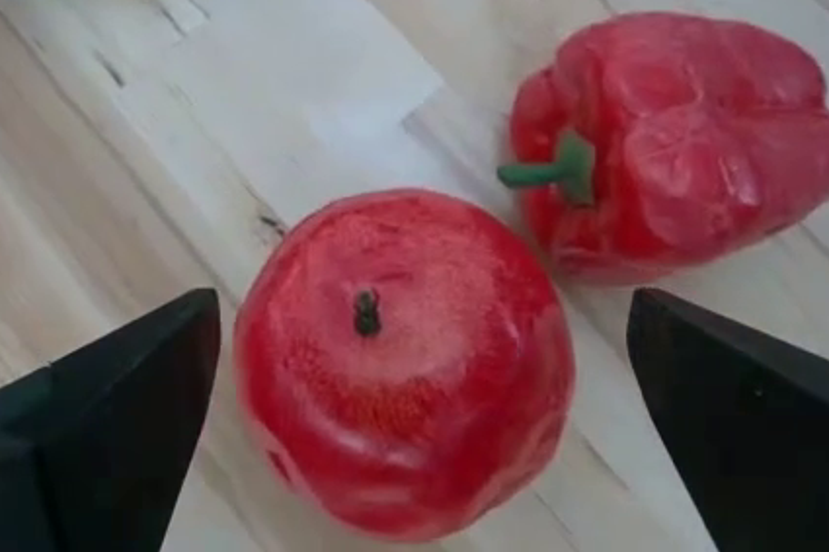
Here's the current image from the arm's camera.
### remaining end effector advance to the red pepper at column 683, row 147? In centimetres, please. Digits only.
3.6

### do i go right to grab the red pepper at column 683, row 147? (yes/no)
Yes

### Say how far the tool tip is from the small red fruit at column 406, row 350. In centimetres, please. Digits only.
1.1

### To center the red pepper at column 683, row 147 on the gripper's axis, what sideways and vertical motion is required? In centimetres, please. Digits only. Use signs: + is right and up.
5.8, 2.0

